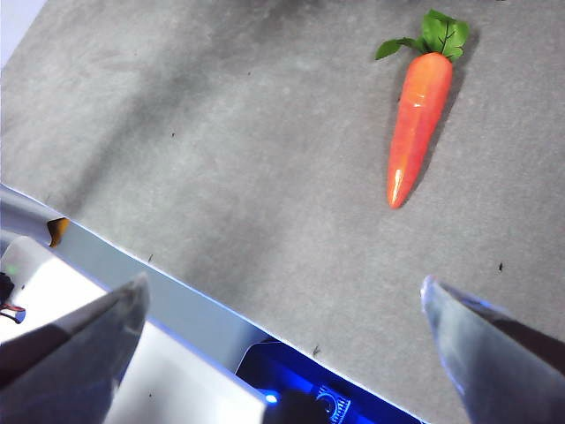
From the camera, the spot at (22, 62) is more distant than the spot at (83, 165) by 16.6cm.
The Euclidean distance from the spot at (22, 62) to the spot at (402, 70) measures 67.8cm.
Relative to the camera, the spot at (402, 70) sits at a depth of 39.8cm.
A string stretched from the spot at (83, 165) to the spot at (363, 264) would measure 41.1cm.
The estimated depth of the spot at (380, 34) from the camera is 42.2cm.
